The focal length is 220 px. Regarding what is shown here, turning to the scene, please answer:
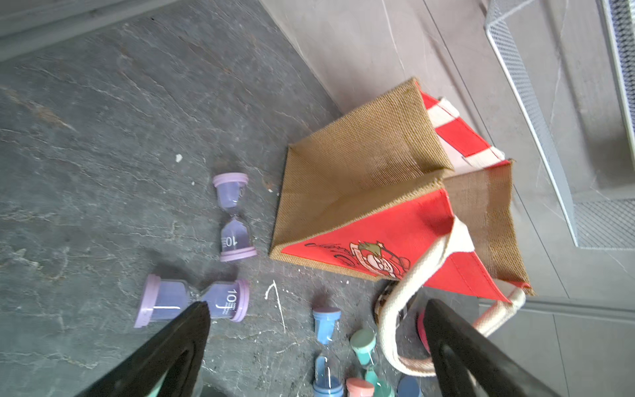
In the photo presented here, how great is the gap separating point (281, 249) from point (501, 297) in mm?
256

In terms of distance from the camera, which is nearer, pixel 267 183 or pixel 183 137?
pixel 183 137

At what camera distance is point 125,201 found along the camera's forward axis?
0.782 feet

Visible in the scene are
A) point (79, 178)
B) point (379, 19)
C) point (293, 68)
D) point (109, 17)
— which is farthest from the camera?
point (293, 68)

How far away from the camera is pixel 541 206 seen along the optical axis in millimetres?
503

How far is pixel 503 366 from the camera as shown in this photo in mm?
59

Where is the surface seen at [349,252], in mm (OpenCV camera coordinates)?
(49, 88, 336)

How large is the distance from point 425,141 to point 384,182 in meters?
0.065

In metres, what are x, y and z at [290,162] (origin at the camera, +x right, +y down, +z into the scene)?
(-0.044, -0.043, 0.371)

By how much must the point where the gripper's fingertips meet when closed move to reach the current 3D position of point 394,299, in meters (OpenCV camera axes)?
(0.070, 0.043, 0.107)

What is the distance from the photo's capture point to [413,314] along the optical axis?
1.708 feet

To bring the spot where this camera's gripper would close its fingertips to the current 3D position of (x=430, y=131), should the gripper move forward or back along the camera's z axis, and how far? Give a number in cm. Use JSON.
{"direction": "forward", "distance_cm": 10.9}

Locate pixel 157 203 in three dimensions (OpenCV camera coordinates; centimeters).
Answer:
(-18.3, 1.5, 25.6)

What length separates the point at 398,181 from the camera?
0.248m

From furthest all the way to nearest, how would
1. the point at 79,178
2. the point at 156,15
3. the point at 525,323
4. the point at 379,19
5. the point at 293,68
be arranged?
the point at 525,323 > the point at 293,68 > the point at 379,19 > the point at 156,15 > the point at 79,178

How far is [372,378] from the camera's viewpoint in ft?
1.231

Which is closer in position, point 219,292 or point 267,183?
point 219,292

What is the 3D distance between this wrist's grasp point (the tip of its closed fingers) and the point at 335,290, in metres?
0.319

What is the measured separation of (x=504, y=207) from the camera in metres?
0.291

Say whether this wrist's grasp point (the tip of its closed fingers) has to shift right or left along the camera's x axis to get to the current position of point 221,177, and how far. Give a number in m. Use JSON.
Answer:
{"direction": "left", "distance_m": 0.117}

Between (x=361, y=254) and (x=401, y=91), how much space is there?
20.9 cm

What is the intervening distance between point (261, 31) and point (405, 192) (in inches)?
15.74

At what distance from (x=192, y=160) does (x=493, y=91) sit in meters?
0.513

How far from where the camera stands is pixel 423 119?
0.203 metres

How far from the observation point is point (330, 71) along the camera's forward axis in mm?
482

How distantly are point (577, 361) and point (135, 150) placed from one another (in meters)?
1.089
